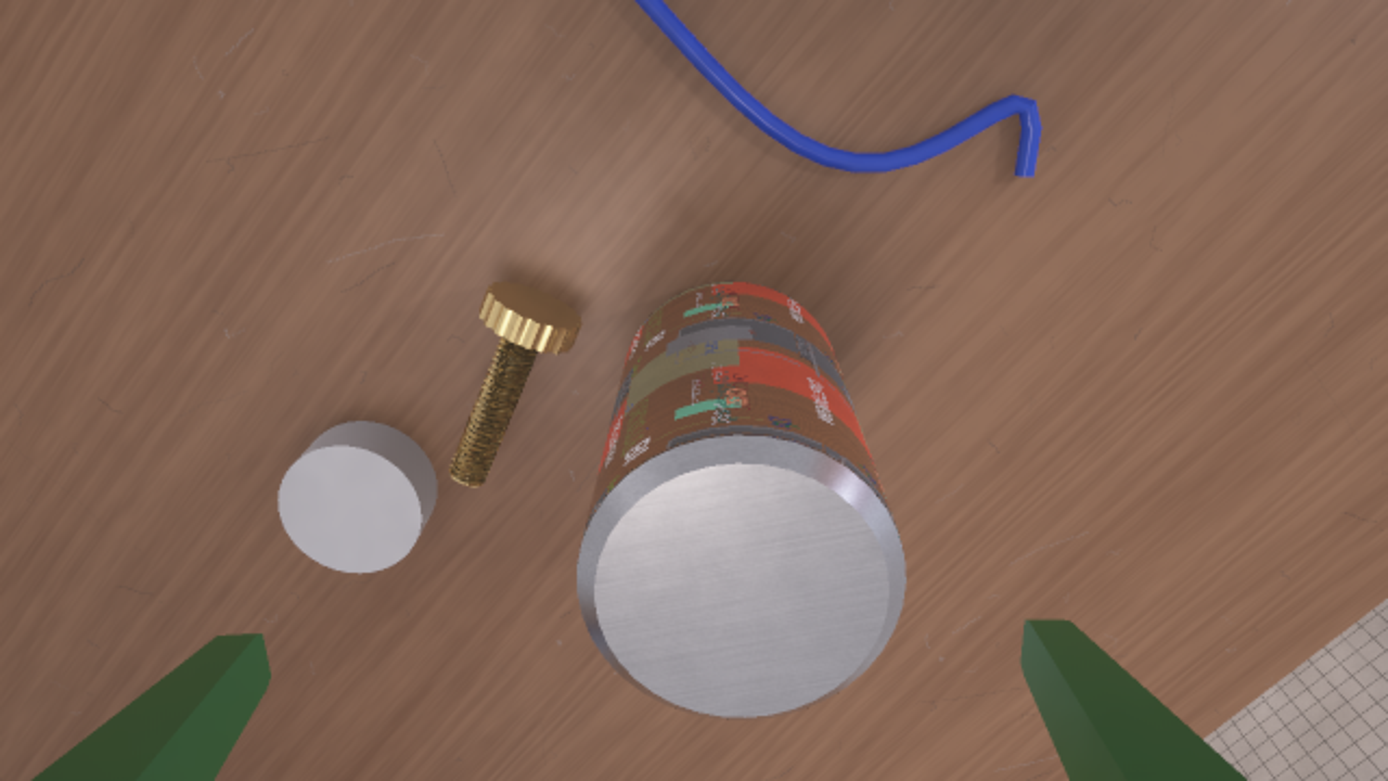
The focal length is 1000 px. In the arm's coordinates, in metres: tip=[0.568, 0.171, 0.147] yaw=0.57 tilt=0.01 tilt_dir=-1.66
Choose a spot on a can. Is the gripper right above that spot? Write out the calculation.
Can: pixel (738, 515)
Where the gripper would land: (680, 289)
Gap right in the picture ≈ 0.014 m
Gap up in the picture ≈ -0.011 m
Picture right, in the arm's axes = (cos(yaw), sin(yaw)) = (cos(0.57), sin(0.57)) = (0.842, 0.540)
Picture up, in the arm's axes = (-sin(yaw), cos(yaw)) = (-0.540, 0.842)
Move = gap right × picture right + gap up × picture up = 0.014 × (0.842, 0.540) + (-0.011) × (-0.540, 0.842) = (0.018, -0.002) m
Goal = tip + move = (0.568, 0.171) + (0.018, -0.002) = (0.586, 0.169) m
Length of the move = √(0.018² + (-0.002)²) = 0.018 m
Lined up (within 0.02 m)? 0.018 < 0.02, so yes
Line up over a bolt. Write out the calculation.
Bolt: pixel (523, 333)
Where the gripper would land: (680, 289)
Gap right in the picture ≈ -0.043 m
Gap up in the picture ≈ -0.004 m
Picture right, in the arm's axes = (cos(yaw), sin(yaw)) = (cos(0.57), sin(0.57)) = (0.842, 0.540)
Picture up, in the arm's axes = (-sin(yaw), cos(yaw)) = (-0.540, 0.842)
Move = gap right × picture right + gap up × picture up = -0.043 × (0.842, 0.540) + (-0.004) × (-0.540, 0.842) = (-0.034, -0.027) m
Goal = tip + move = (0.568, 0.171) + (-0.034, -0.027) = (0.534, 0.144) m
Length of the move = √((-0.034)² + (-0.027)²) = 0.043 m
Lined up before moving (within 0.02 m)? 0.043 ≥ 0.02, so no
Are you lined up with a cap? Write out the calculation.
Cap: pixel (358, 497)
Where the gripper would land: (680, 289)
Gap right in the picture ≈ -0.100 m
Gap up in the picture ≈ -0.057 m
Picture right, in the arm's axes = (cos(yaw), sin(yaw)) = (cos(0.57), sin(0.57)) = (0.842, 0.540)
Picture up, in the arm's axes = (-sin(yaw), cos(yaw)) = (-0.540, 0.842)
Move = gap right × picture right + gap up × picture up = -0.100 × (0.842, 0.540) + (-0.057) × (-0.540, 0.842) = (-0.053, -0.102) m
Goal = tip + move = (0.568, 0.171) + (-0.053, -0.102) = (0.515, 0.069) m
Length of the move = √((-0.053)² + (-0.102)²) = 0.115 m
Lined up (within 0.02 m)? 0.115 ≥ 0.02, so no
